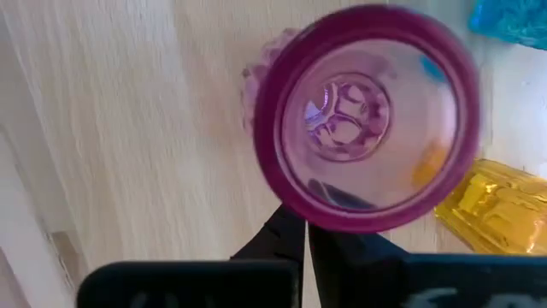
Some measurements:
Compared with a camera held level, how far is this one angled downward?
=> 76°
